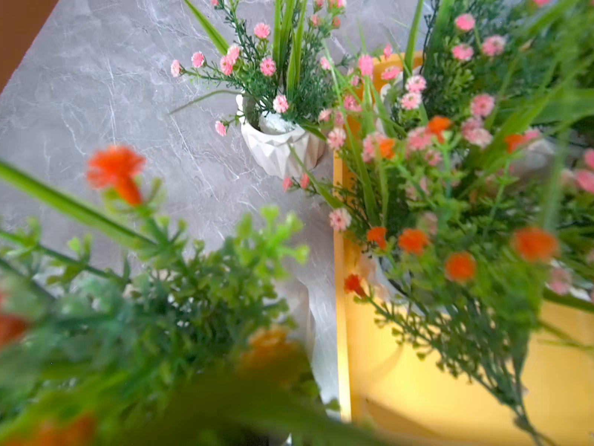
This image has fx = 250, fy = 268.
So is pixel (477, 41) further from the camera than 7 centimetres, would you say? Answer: Yep.
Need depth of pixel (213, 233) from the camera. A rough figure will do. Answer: It's roughly 30 centimetres from the lens.
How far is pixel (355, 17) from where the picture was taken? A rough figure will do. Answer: Estimated at 34 centimetres.
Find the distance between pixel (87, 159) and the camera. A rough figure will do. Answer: 33 centimetres or so.
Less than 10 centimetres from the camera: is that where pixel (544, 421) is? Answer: Nope.
